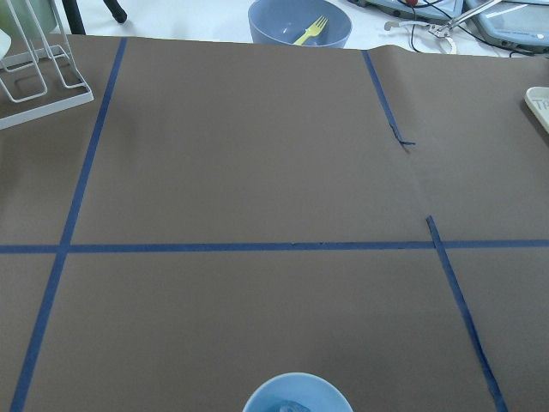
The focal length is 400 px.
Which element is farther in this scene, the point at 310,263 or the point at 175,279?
the point at 310,263

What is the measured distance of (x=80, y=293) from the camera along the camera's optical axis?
37.4cm

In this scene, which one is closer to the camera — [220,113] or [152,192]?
[152,192]

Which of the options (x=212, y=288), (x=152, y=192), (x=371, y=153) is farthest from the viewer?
(x=371, y=153)

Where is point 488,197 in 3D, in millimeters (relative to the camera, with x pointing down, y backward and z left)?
(-13, -501, -269)

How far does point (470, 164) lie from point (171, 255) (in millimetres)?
404

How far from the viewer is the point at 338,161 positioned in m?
0.514

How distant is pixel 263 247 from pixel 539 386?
288mm

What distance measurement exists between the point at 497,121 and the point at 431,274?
0.316 m

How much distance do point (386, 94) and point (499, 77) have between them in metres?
0.226

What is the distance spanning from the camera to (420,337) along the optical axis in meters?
0.380

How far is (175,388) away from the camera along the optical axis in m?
0.332

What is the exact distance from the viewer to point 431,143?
553 mm

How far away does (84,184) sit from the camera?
0.452 meters

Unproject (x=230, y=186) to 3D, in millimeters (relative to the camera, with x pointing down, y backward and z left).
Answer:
(-26, -470, 53)

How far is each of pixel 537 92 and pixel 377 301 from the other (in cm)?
49.3

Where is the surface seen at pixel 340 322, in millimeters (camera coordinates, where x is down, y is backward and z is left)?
(109, -382, -63)

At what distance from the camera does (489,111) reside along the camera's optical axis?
613mm

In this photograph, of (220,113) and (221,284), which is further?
(220,113)

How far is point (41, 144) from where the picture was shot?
1.579 feet

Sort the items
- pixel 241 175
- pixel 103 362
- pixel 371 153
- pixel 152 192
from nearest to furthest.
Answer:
1. pixel 103 362
2. pixel 152 192
3. pixel 241 175
4. pixel 371 153

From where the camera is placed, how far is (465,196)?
0.499 meters

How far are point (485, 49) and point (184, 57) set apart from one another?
2.344 feet
